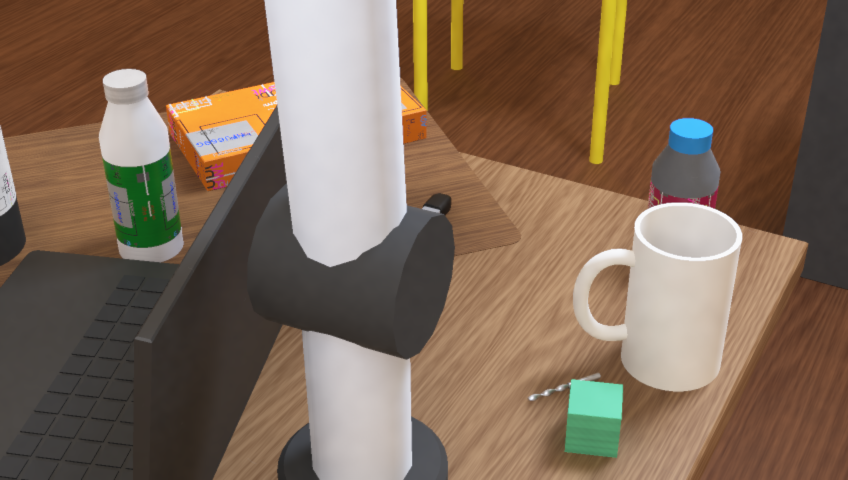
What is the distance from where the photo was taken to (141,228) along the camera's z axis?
0.890 meters

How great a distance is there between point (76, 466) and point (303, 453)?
139 mm

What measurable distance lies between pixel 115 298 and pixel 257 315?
15.9cm

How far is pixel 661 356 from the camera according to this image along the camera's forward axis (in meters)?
0.772

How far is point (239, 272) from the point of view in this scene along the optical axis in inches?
26.01

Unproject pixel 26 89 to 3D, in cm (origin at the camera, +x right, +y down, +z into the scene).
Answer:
(-93.9, -35.6, 283.8)

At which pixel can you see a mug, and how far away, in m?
[671,295], 0.744 m

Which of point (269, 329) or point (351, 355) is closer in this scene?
point (351, 355)

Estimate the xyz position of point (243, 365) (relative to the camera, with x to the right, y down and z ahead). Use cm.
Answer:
(-11.0, 7.6, 73.2)

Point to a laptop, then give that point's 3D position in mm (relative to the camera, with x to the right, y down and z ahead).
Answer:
(177,348), at (-115, 51, 562)

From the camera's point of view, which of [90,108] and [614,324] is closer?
[614,324]

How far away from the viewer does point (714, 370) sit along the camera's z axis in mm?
788

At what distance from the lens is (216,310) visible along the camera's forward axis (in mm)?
625

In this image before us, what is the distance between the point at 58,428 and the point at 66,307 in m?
0.128

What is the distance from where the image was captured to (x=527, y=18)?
10.386ft

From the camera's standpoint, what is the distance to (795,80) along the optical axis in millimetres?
2851

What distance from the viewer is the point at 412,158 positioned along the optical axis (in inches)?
40.91

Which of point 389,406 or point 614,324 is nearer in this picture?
point 389,406

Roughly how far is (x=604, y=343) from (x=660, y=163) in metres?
0.141
